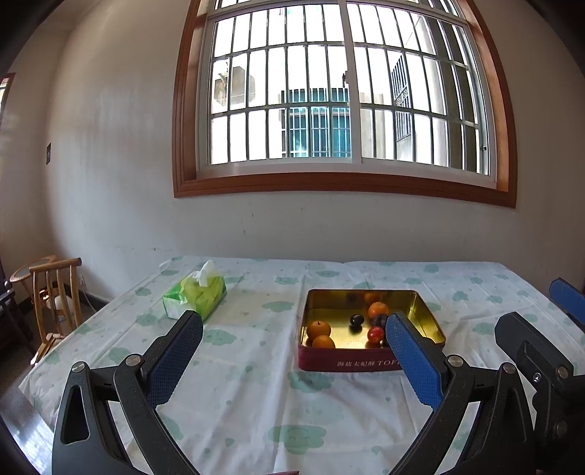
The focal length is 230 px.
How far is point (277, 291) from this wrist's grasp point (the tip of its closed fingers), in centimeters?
42.6

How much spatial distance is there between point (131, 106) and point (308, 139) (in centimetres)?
96.9

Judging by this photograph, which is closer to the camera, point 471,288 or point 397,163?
point 471,288

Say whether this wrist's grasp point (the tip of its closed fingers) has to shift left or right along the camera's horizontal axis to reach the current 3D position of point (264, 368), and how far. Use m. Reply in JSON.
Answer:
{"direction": "left", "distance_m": 0.044}

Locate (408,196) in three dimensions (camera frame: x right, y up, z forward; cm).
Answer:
(41.8, 18.6, 72.9)

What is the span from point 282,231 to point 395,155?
623 mm

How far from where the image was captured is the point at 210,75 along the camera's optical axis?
0.821 m

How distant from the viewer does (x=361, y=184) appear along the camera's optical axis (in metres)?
0.743

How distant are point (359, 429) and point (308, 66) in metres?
1.253

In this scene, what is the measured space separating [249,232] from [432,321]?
717 mm

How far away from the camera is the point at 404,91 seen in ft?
2.553

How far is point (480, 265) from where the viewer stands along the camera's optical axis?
2.022 feet

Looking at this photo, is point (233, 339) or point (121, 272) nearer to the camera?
point (233, 339)

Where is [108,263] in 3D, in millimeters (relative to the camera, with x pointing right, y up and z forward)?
(-1219, -103, 1105)

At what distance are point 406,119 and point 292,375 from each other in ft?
3.564

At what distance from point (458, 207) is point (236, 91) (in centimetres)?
114.5

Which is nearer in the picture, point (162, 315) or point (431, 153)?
point (162, 315)

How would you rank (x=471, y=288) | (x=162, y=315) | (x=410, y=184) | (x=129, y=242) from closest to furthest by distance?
(x=162, y=315), (x=471, y=288), (x=410, y=184), (x=129, y=242)

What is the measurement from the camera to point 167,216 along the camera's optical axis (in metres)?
0.920

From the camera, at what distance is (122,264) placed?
3.528 feet

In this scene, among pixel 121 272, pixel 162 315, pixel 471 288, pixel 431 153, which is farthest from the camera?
pixel 121 272

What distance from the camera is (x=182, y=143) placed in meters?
0.796

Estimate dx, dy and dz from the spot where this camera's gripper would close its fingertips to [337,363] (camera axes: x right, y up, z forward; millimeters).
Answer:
(64, -133, 160)

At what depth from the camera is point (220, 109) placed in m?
0.945

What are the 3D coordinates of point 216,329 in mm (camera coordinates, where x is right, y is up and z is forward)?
(-151, -159, 401)

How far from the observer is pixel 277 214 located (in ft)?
2.734

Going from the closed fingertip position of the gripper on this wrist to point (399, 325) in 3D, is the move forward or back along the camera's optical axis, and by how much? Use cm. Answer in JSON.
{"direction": "back", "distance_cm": 3.6}
